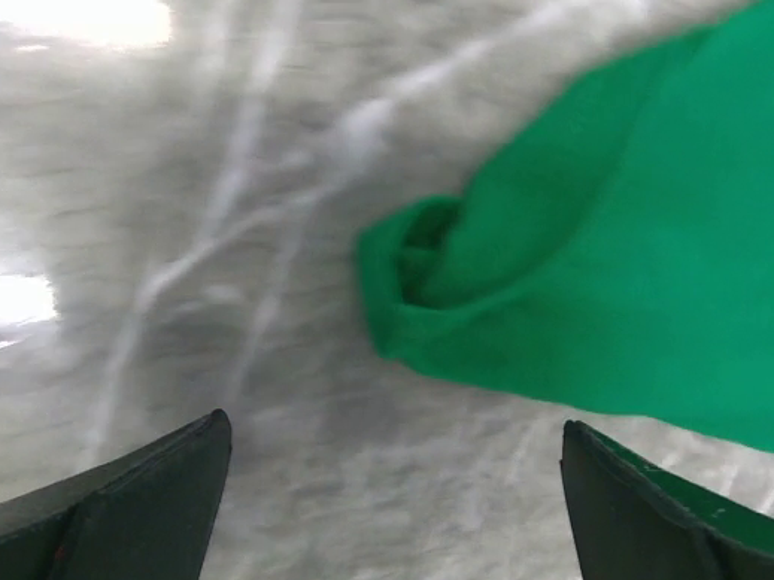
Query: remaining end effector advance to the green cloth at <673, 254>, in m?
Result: The green cloth at <673, 254> is 0.069 metres ahead.
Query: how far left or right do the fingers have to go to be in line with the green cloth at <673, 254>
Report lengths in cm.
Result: 8.9 centimetres to the right, roughly.
